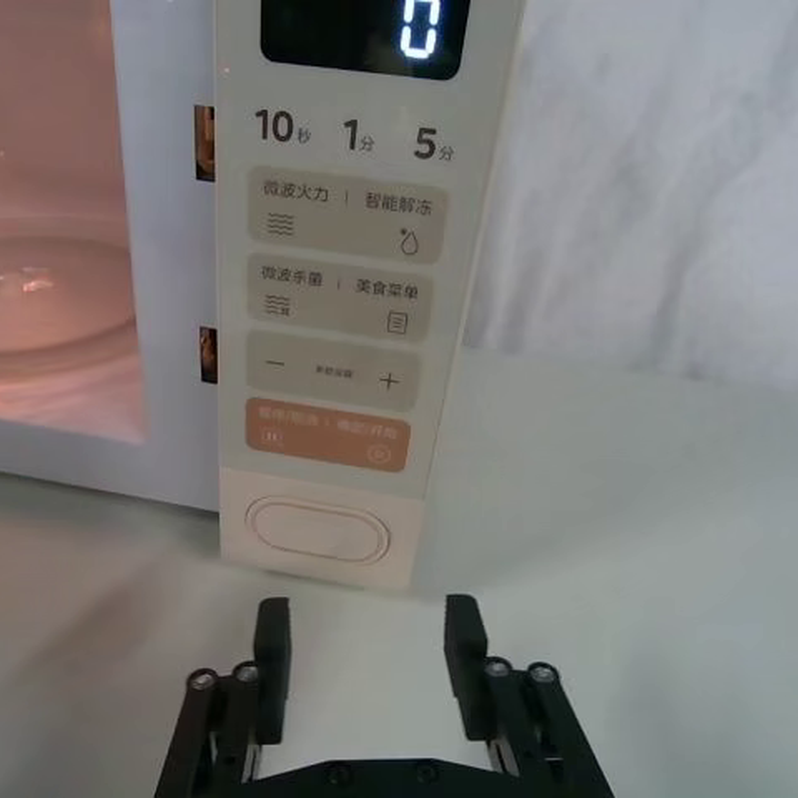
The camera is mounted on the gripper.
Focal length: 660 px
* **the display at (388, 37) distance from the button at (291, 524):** 6.8 inches.
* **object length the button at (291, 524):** 2.3 inches.
